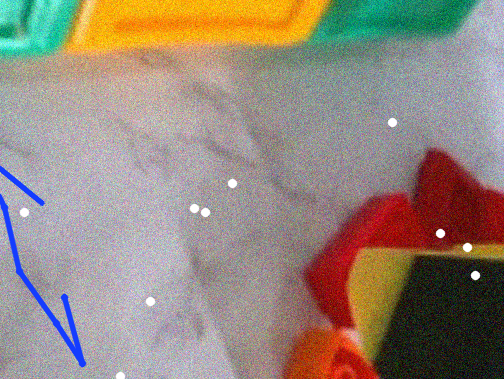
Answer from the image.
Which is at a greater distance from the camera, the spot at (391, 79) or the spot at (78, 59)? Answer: the spot at (391, 79)
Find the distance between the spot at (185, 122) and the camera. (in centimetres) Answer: 30.5 cm
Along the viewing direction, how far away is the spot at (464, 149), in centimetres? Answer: 45.9 cm
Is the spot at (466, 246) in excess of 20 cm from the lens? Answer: yep
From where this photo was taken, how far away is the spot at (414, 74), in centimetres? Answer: 43.1 cm
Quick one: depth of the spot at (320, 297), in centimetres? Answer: 34.4 cm
